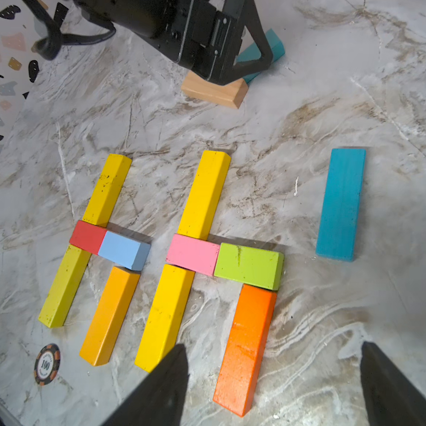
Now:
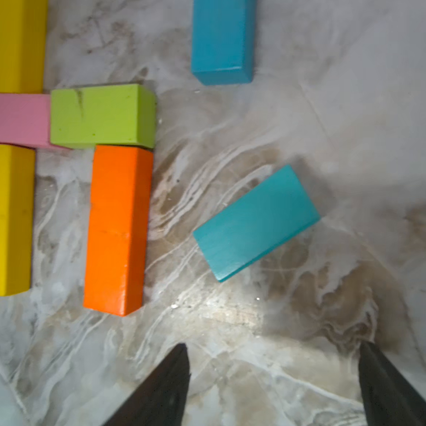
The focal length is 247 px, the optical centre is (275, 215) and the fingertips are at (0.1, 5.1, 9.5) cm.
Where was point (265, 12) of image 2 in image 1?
[365, 219]
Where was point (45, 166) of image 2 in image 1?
[198, 283]
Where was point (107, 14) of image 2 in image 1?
[259, 198]
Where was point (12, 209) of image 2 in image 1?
[176, 312]
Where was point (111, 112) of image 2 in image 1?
[258, 266]
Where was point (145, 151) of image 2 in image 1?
[274, 293]
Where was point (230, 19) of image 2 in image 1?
[346, 228]
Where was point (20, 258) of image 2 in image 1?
[169, 346]
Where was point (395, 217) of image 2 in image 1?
out of view
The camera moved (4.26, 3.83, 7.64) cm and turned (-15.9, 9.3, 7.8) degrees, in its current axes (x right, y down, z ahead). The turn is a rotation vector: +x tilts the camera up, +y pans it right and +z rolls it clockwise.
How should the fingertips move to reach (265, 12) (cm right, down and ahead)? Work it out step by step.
In image 1: (365, 219)
Lens distortion: small, but non-square pixels can throw off triangulation
Depth ≈ 13.1 cm
Right of the camera ≈ -0.5 cm
Down from the camera ≈ -10.1 cm
Offset = (right, down, depth) - fingertips = (-0.5, -10.1, 13.1) - (0.1, 5.1, 9.5) = (-0.6, -15.2, 3.6) cm
Between the fingers? no
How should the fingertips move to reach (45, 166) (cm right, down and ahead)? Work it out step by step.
In image 1: (198, 283)
Lens distortion: small
Corrected for the turn = (198, 283) rotated by (15.9, -9.3, -7.8) degrees = (161, 228)
Shift in x = 161 - 45 = 116 px
Pixels from centre = 161 - 275 = -114 px
Depth = (focal length * move right - pixels from centre * move ahead) / shift = (247 * 4.26 - (-114) * 7.64) / 116 = (1052.22 - (-870.96)) / 116 = 1923.18 / 116 = 16.6 cm
Right of the camera ≈ -15.5 cm
Down from the camera ≈ -3.1 cm
Offset = (right, down, depth) - fingertips = (-15.5, -3.1, 16.6) - (0.1, 5.1, 9.5) = (-15.6, -8.2, 7.1) cm
Between the fingers? no
